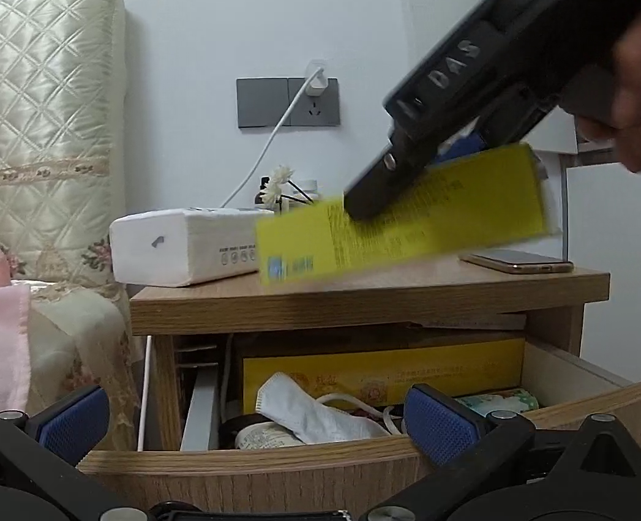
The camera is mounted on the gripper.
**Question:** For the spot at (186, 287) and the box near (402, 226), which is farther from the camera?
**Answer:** the spot at (186, 287)

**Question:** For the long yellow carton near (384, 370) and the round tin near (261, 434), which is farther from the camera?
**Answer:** the long yellow carton

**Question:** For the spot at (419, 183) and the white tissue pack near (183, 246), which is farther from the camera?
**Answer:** the white tissue pack near (183, 246)

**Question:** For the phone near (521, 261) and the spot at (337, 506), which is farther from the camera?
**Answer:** the phone near (521, 261)

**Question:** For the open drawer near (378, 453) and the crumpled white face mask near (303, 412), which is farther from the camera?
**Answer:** the crumpled white face mask

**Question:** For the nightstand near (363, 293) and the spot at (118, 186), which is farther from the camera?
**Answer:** the spot at (118, 186)

